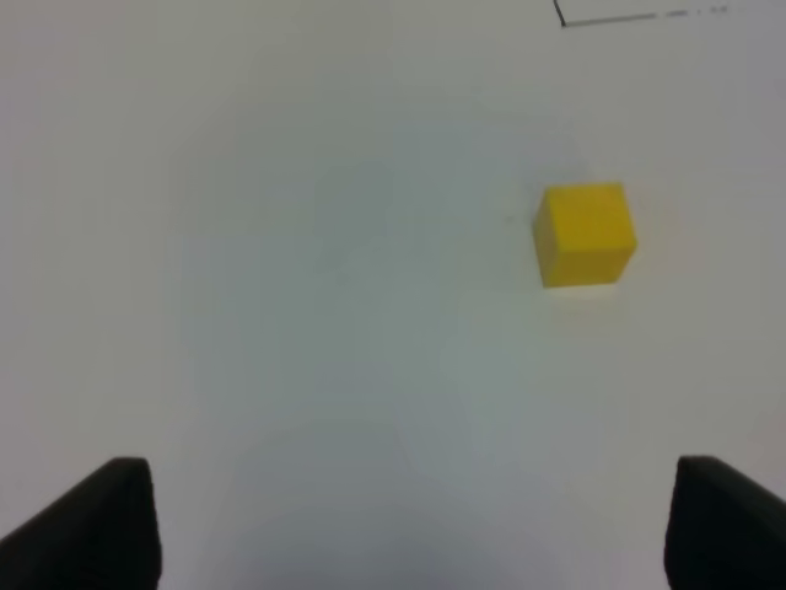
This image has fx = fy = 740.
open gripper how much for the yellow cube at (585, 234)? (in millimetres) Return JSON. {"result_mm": 50}
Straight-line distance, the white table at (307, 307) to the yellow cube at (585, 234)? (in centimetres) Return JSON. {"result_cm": 13.9}
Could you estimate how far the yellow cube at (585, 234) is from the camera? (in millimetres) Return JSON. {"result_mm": 354}
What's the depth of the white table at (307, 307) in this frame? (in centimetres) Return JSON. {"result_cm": 36.8}
